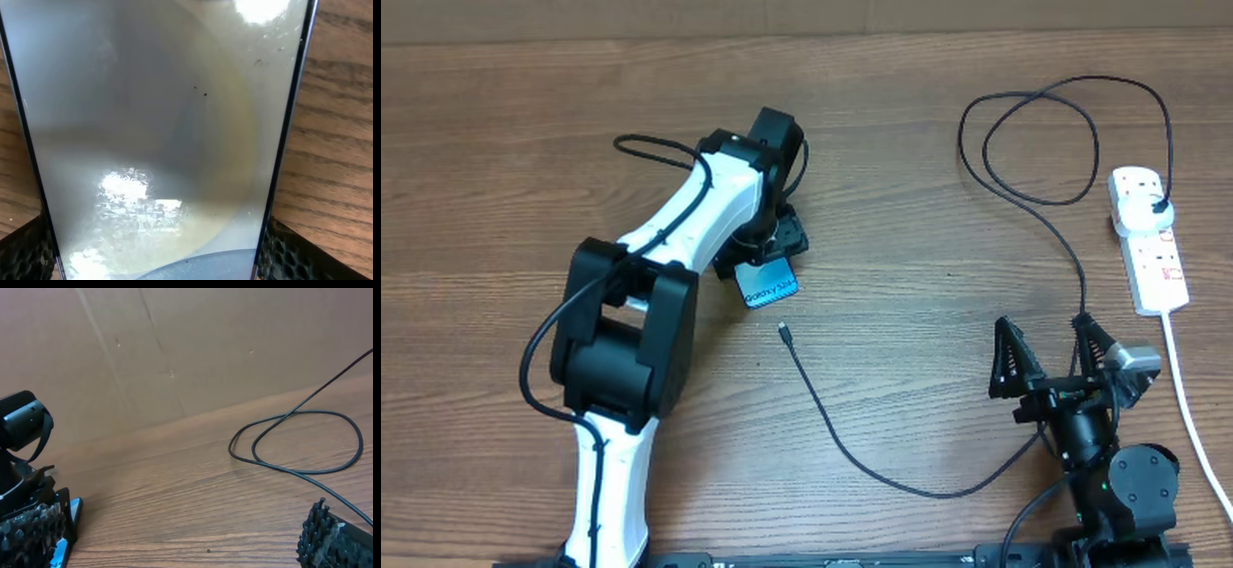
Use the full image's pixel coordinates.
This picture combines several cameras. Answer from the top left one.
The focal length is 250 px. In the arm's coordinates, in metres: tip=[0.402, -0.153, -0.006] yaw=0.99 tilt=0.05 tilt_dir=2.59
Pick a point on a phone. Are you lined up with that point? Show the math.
Phone: pixel (154, 117)
Going straight down, the gripper lands at: (158, 229)
Offset right in the image ≈ -0.001 m
Offset up in the image ≈ 0.046 m
Image right, in the arm's axes = (cos(yaw), sin(yaw)) = (cos(0.99), sin(0.99)) = (0.549, 0.836)
Image up, in the arm's axes = (-sin(yaw), cos(yaw)) = (-0.836, 0.549)
Move = offset right · image right + offset up · image up = -0.001 · (0.549, 0.836) + 0.046 · (-0.836, 0.549) = (-0.039, 0.024) m
Target = tip + move = (0.402, -0.153) + (-0.039, 0.024) = (0.363, -0.129) m
Distance to move = √((-0.039)² + 0.024²) = 0.046 m
Lined up (within 0.02 m)? 0.046 ≥ 0.02, so no
